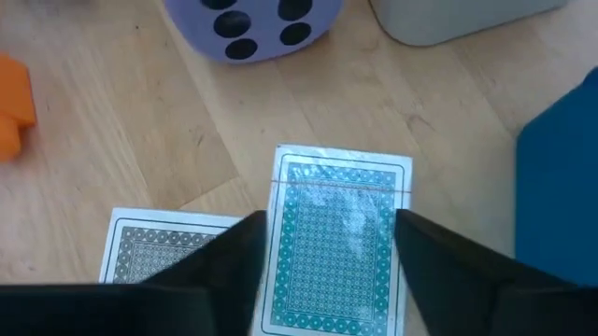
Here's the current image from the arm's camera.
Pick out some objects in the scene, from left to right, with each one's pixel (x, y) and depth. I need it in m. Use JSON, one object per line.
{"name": "orange plastic object", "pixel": [17, 107], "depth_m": 0.164}
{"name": "gray playing card", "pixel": [140, 244], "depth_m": 0.143}
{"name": "purple dice", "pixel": [227, 31], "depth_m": 0.142}
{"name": "teal playing card deck", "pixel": [332, 262], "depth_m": 0.138}
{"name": "blue plastic object", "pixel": [557, 154], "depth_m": 0.126}

